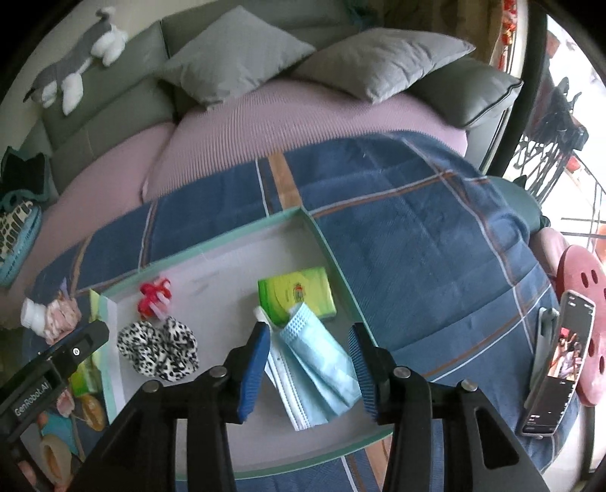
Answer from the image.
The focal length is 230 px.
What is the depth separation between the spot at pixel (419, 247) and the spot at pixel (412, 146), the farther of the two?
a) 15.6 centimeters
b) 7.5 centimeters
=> b) 7.5 centimeters
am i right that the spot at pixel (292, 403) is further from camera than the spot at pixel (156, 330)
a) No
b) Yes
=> a) No
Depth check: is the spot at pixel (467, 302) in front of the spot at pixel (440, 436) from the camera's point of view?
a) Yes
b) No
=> b) No
